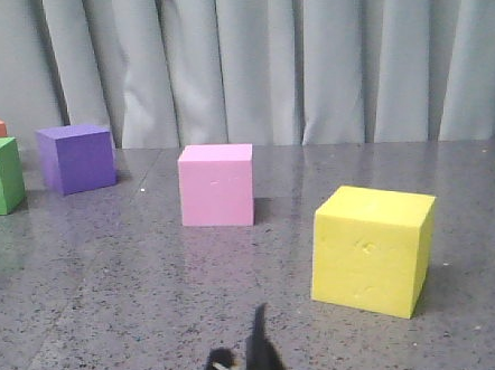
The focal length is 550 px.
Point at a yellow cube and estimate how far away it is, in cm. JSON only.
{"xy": [373, 252], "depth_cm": 32.4}
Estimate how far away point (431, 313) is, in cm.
33.4
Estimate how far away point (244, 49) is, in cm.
71.8
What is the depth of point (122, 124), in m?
0.773
